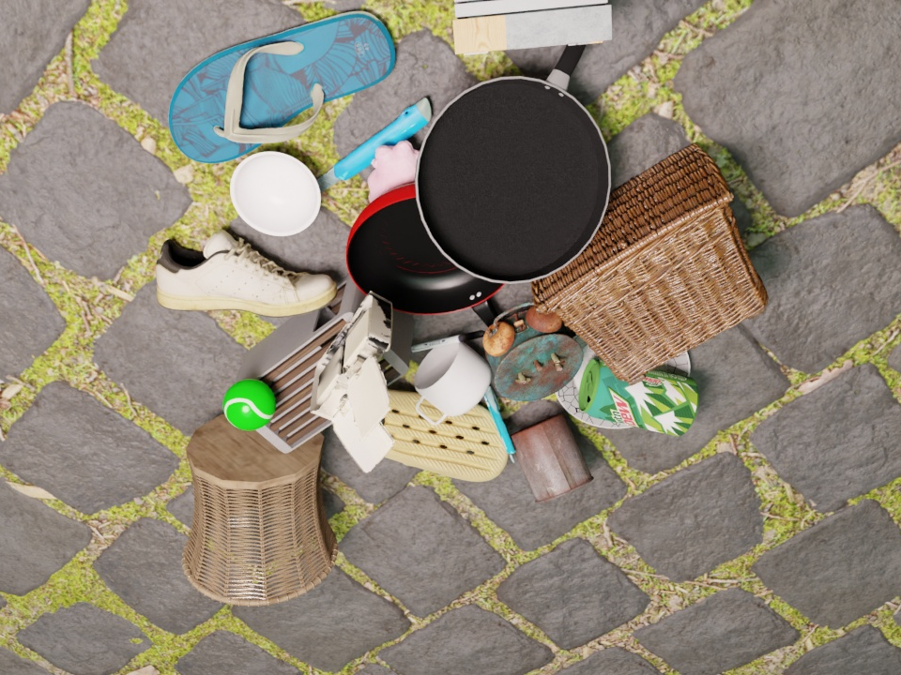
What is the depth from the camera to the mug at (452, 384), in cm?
117.6
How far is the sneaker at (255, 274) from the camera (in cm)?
110.8
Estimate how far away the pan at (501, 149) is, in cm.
95.9
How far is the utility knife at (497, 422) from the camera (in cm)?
122.0
